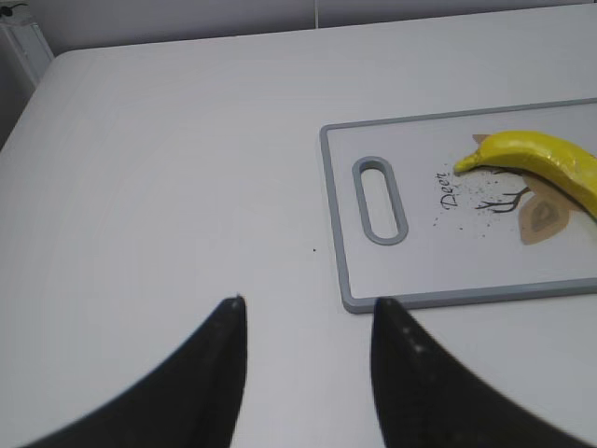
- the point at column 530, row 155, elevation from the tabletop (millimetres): 30
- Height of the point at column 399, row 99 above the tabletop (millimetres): 0
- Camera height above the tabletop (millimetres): 340
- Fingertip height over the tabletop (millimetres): 227
